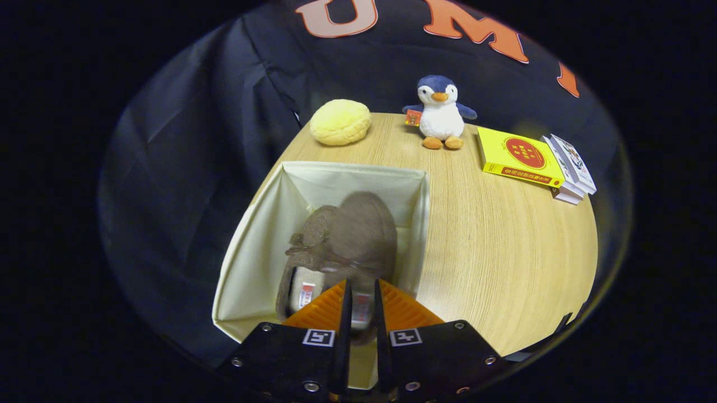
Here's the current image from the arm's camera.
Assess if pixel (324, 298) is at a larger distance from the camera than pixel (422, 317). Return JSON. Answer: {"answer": true}
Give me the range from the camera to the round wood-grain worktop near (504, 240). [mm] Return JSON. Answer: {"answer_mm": 292}
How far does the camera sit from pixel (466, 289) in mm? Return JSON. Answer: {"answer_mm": 259}
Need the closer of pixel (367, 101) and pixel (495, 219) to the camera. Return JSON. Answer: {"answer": "pixel (495, 219)"}
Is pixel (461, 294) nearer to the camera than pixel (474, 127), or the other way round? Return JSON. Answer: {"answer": "pixel (461, 294)"}
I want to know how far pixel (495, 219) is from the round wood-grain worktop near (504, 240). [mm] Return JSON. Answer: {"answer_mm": 58}
